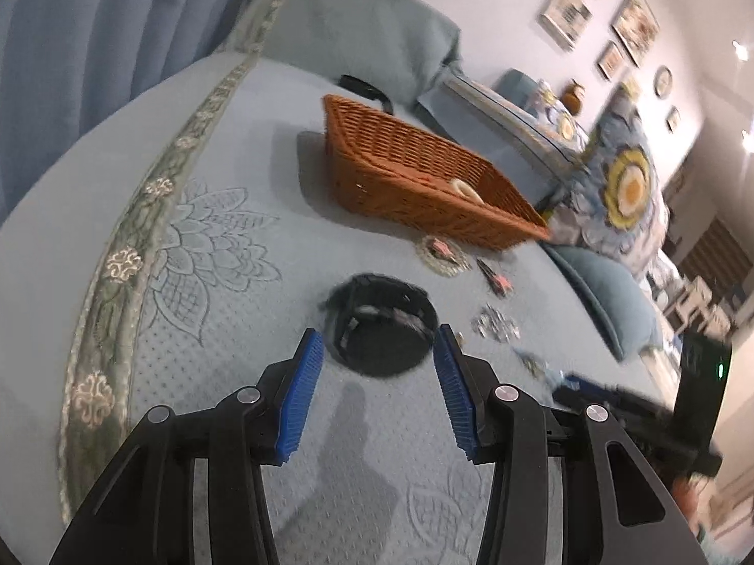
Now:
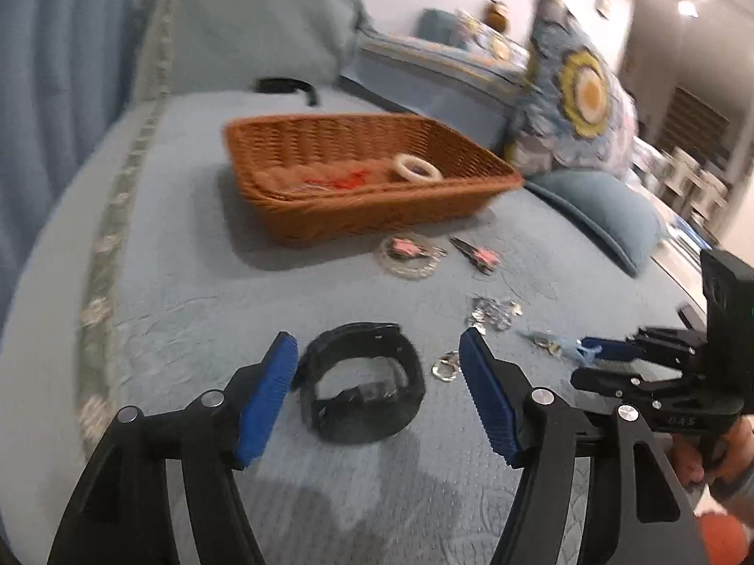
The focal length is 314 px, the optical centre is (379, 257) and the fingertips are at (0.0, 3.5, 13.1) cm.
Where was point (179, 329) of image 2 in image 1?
[236, 228]
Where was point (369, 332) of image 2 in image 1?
[400, 289]
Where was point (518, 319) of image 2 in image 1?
[515, 339]
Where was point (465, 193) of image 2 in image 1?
[503, 223]
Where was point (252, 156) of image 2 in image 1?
[343, 125]
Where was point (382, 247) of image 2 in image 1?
[423, 240]
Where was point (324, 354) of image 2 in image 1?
[362, 287]
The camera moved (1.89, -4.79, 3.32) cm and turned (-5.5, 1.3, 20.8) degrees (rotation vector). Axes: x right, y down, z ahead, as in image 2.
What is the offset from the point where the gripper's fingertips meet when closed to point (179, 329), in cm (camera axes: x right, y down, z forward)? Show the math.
Match in image 1: (236, 228)
Lens distortion: too large to triangulate
Depth by eye ≈ 16.9 cm
Right of the camera ≈ -12.9 cm
Down from the camera ≈ 4.7 cm
Offset = (right, down, depth) - fingertips = (-12.9, 4.7, 16.9) - (0.0, 3.5, 13.1) = (-12.9, 1.2, 3.8) cm
Would closing now pinch that exact spot? no
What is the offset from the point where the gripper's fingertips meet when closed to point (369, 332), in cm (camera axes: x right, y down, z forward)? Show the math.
Match in image 1: (400, 289)
Lens distortion: small
Corrected for the turn = (400, 289) rotated by (5.5, -1.3, -20.8) degrees = (397, 251)
Parallax in y = 251 - 332 = -81 px
Pixels from centre = 251 - 257 = -6 px
Depth = (focal length * move down - pixels from centre * move ahead) / parallax = (314 * (-4.79) - (-6) * 3.32) / (-81) = (-1504.06 - (-19.92)) / (-81) = -1484.14 / (-81) = 18.3 cm
Right of the camera = (x - centre x) * depth / focal length = (369 - 379) * 18.3 / 314 = -0.6 cm
Down from the camera = (y - centre y) * depth / focal length = (332 - 257) * 18.3 / 314 = 4.4 cm
Offset = (right, down, depth) - fingertips = (-0.6, 4.4, 18.3) - (0.0, 3.5, 13.1) = (-0.6, 0.9, 5.2) cm
Would closing now pinch that exact spot? no
